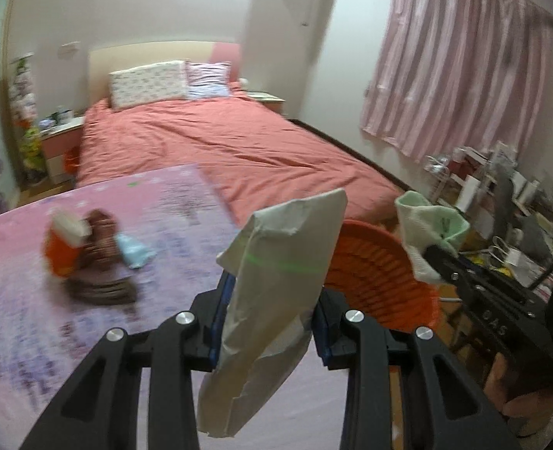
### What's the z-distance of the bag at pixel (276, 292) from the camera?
8.2cm

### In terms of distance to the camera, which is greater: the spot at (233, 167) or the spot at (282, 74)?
the spot at (282, 74)

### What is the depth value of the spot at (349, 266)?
47.0cm

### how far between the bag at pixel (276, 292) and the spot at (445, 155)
207.9cm

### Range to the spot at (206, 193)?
40.5cm

